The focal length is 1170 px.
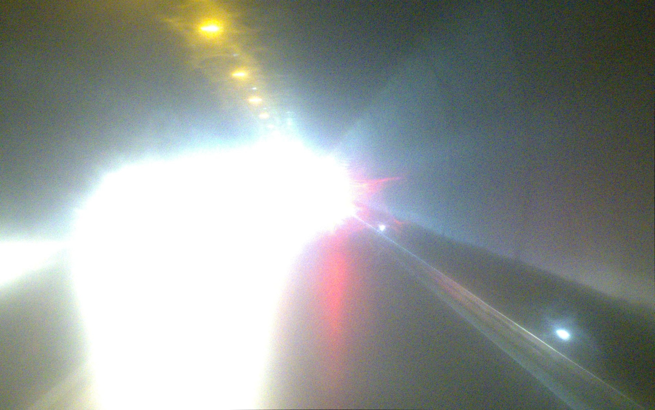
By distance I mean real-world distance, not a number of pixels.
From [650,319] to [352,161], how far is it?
16.4 meters

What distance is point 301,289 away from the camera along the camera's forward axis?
27.2 meters

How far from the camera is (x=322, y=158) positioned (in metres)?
27.2

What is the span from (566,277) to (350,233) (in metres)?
12.6

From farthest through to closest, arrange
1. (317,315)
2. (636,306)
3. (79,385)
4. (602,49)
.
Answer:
(317,315) → (602,49) → (636,306) → (79,385)

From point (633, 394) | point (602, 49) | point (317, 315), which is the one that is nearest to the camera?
point (633, 394)

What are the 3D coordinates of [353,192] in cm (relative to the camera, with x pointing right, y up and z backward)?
(65, 20, -2722)

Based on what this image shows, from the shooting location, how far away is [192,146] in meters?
30.4

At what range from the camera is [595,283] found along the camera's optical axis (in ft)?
46.5

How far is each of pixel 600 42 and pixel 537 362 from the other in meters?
5.60

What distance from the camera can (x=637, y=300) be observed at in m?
12.1

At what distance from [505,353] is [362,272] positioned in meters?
16.8

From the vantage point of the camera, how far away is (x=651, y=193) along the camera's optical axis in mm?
12269

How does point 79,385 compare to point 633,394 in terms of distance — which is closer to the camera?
point 633,394

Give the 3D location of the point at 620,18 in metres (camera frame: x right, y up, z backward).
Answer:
(3.25, 2.00, -12.91)

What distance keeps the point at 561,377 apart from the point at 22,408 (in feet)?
13.0

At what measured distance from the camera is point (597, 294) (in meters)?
13.2

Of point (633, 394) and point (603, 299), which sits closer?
point (633, 394)

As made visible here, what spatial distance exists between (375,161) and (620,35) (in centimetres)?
1426

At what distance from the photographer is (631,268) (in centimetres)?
1293

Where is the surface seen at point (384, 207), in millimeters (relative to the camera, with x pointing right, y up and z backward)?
(1374, -151, -27232)

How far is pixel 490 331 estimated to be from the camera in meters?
11.5

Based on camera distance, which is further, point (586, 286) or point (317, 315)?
point (317, 315)
